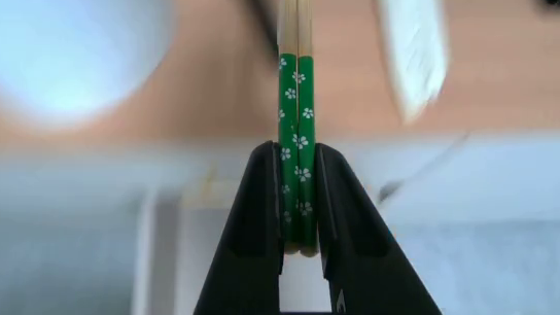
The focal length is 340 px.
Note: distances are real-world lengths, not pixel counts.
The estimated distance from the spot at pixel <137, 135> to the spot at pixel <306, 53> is 15.1 centimeters.
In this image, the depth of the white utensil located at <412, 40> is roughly 25.9 centimeters.
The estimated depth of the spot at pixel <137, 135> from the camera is 24.2 centimeters.
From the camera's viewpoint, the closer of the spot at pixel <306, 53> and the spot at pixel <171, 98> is the spot at pixel <306, 53>.
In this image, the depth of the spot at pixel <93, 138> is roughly 24.0 centimeters.
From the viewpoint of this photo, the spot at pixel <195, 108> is 24.9 centimeters away.
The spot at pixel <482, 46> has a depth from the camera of 27.0 centimeters.
